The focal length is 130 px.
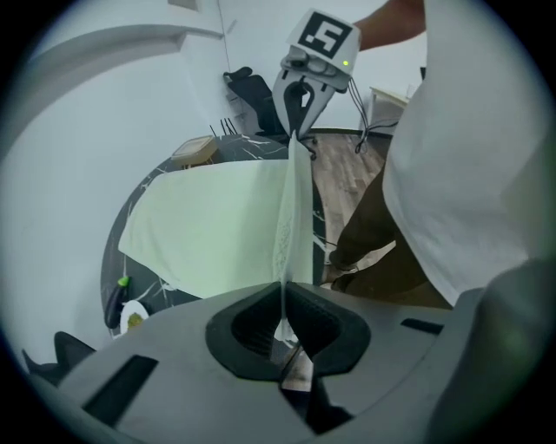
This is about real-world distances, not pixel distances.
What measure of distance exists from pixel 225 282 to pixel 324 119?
205.5 centimetres

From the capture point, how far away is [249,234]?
0.22 m

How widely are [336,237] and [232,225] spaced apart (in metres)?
0.84

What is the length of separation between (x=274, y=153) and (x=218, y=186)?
6.76 inches

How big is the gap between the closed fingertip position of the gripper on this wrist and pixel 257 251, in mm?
104

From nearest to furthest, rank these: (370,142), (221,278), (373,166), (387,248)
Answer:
(221,278) < (387,248) < (373,166) < (370,142)

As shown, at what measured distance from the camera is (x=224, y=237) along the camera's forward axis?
22.6 cm

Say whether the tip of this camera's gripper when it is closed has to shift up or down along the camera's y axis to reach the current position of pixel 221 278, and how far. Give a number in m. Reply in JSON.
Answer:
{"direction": "down", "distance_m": 0.039}

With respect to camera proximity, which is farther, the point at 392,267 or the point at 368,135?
the point at 368,135

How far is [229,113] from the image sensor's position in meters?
1.15

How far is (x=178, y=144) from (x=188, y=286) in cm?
105.0

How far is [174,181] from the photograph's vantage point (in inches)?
13.73

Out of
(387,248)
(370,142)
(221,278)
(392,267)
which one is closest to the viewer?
(221,278)

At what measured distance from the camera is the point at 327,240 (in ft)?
2.94

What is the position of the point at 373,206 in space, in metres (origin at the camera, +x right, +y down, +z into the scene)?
(0.230, -0.035, 0.277)

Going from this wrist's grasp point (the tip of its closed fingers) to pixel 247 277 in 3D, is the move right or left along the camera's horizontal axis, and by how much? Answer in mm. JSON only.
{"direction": "left", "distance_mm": 57}

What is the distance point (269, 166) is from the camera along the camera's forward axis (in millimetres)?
303

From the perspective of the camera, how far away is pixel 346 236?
46.3cm

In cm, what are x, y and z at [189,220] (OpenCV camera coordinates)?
(-19.9, -0.1, 25.8)

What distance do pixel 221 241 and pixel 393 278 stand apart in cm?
34.7

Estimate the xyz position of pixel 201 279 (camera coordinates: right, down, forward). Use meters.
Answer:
(-0.130, 0.099, 0.191)

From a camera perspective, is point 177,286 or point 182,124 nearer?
point 177,286

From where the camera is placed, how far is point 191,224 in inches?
9.92

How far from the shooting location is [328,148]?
4.620ft

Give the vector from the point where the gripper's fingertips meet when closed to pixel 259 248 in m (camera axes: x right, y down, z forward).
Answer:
(-0.040, -0.009, 0.097)

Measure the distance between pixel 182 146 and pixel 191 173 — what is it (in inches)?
6.40
